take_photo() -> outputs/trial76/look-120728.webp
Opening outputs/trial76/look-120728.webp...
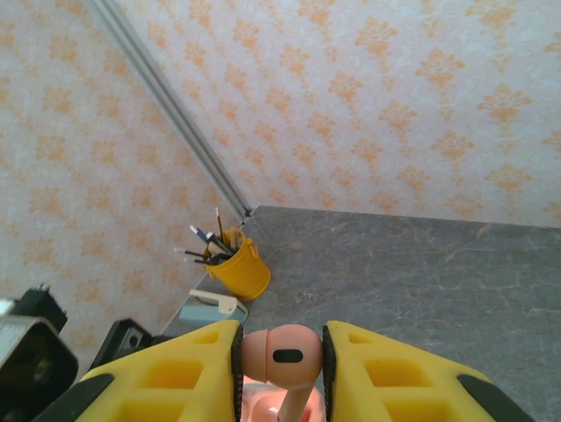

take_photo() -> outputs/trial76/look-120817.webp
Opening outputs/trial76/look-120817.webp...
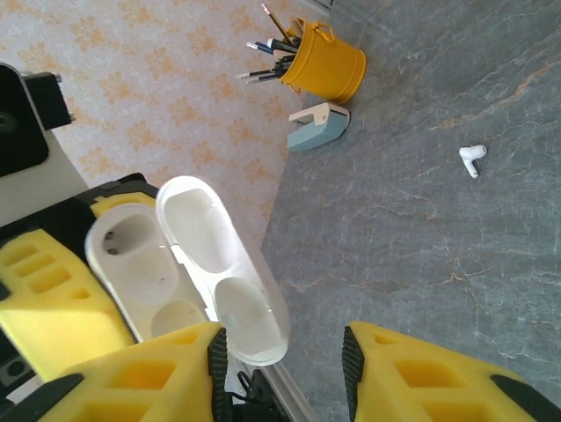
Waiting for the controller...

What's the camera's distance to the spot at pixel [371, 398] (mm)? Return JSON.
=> {"answer_mm": 68}
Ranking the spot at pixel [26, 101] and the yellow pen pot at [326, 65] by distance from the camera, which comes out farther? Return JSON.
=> {"answer": "yellow pen pot at [326, 65]"}
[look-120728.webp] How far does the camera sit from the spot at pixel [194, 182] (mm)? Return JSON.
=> {"answer_mm": 876}
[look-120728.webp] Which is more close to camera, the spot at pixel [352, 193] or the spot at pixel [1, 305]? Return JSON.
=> {"answer": "spot at pixel [1, 305]"}
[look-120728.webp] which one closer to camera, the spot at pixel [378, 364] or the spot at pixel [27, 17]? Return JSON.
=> {"answer": "spot at pixel [378, 364]"}
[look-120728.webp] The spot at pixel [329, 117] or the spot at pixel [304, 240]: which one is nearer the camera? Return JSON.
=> {"answer": "spot at pixel [329, 117]"}
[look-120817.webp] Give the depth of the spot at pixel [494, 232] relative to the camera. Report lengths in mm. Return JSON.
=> {"answer_mm": 296}
